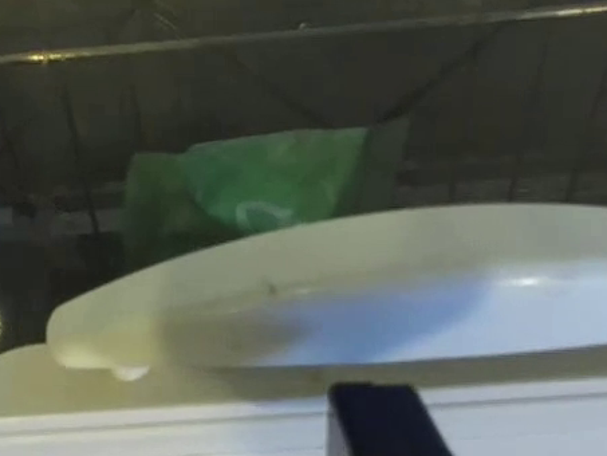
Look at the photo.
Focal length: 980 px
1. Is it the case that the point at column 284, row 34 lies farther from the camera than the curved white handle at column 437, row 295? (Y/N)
Y
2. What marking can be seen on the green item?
It has a small, pale, curved outline on it.
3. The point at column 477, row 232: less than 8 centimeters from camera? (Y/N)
N
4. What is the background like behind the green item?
Dark, with thin lines across it
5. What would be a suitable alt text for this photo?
A blurry close-up of a long, curved white piece in front of a green item against a dark background.
